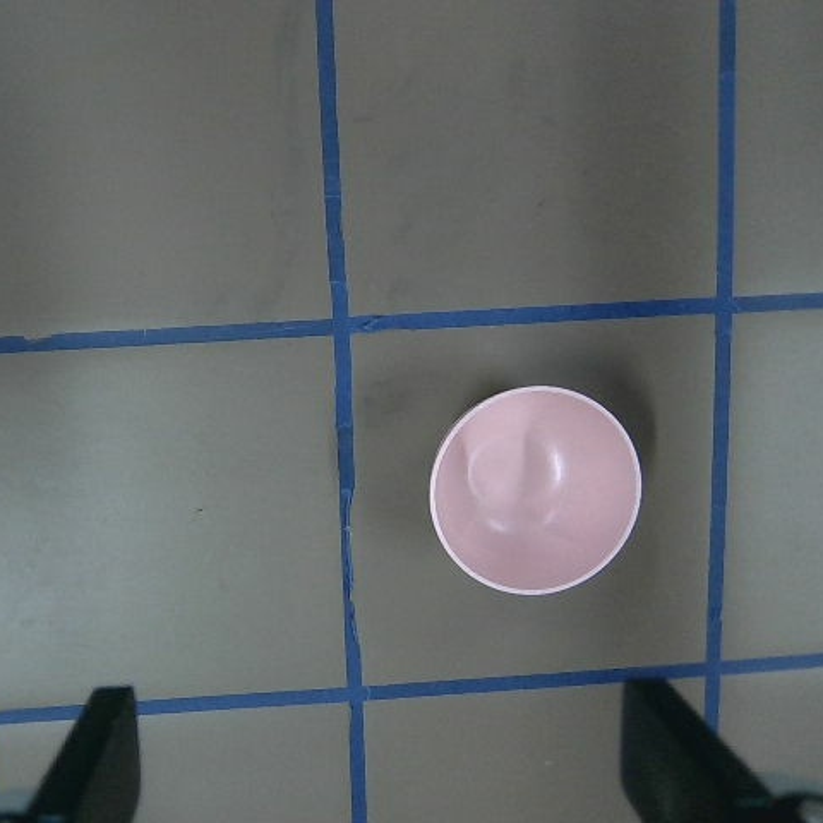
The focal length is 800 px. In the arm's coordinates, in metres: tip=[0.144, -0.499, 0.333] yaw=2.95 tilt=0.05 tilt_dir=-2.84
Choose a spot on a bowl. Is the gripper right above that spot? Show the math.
Bowl: pixel (535, 479)
Where the gripper would land: (317, 465)
Error right in the picture: about 0.135 m
Error up in the picture: about -0.012 m
Picture right, in the arm's axes = (cos(yaw), sin(yaw)) = (cos(2.95), sin(2.95)) = (-0.982, 0.190)
Picture up, in the arm's axes = (-sin(yaw), cos(yaw)) = (-0.190, -0.982)
Move = error right * picture right + error up * picture up = 0.135 * (-0.982, 0.190) + (-0.012) * (-0.190, -0.982) = (-0.130, 0.037) m
New position = tip + move = (0.144, -0.499) + (-0.130, 0.037) = (0.014, -0.462) m
Length of the move = sqrt((-0.130)^2 + 0.037^2) = 0.135 m
Lined up (within 0.02 m)? 0.135 >= 0.02, so no
